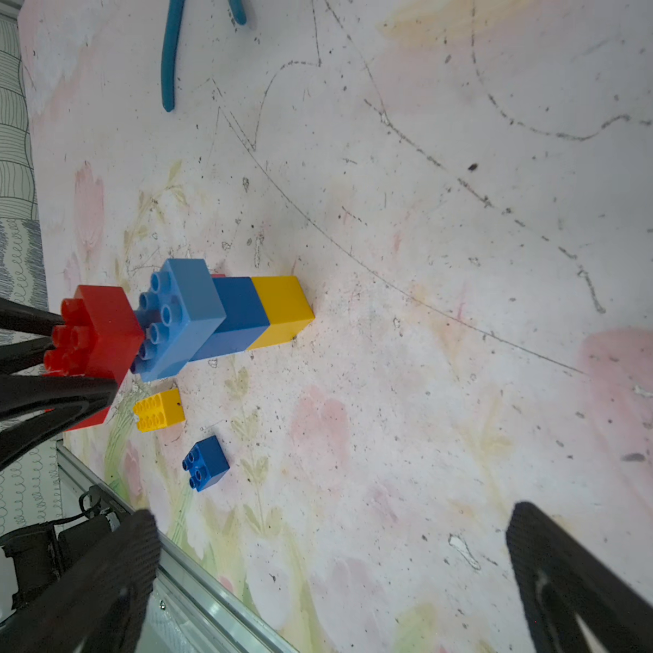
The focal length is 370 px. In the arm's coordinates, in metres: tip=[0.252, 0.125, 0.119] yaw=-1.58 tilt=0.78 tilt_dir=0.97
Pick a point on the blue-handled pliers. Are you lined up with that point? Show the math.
Blue-handled pliers: at (172, 21)
Where the gripper would land, going straight down: (472, 420)
Offset right in the picture ≈ -0.247 m
Offset up in the picture ≈ 0.268 m
Picture right, in the arm's axes = (cos(yaw), sin(yaw)) = (cos(-1.58), sin(-1.58)) = (-0.009, -1.000)
Picture up, in the arm's axes = (-sin(yaw), cos(yaw)) = (1.000, -0.009)
Move = offset right × picture right + offset up × picture up = -0.247 × (-0.009, -1.000) + 0.268 × (1.000, -0.009) = (0.270, 0.245) m
Goal = tip + move = (0.252, 0.125) + (0.270, 0.245) = (0.522, 0.370) m
Distance to move = √(0.270² + 0.245²) = 0.365 m
Lined up (within 0.02 m)? 0.365 ≥ 0.02, so no
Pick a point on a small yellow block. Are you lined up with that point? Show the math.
Small yellow block: at (281, 293)
Where the gripper would land, going straight down: (472, 420)
Offset right in the picture ≈ -0.113 m
Offset up in the picture ≈ 0.057 m
Picture right, in the arm's axes = (cos(yaw), sin(yaw)) = (cos(-1.58), sin(-1.58)) = (-0.009, -1.000)
Picture up, in the arm's axes = (-sin(yaw), cos(yaw)) = (1.000, -0.009)
Move = offset right × picture right + offset up × picture up = -0.113 × (-0.009, -1.000) + 0.057 × (1.000, -0.009) = (0.058, 0.112) m
Goal = tip + move = (0.252, 0.125) + (0.058, 0.112) = (0.310, 0.237) m
Distance to move = √(0.058² + 0.112²) = 0.126 m
Lined up (within 0.02 m)? 0.126 ≥ 0.02, so no
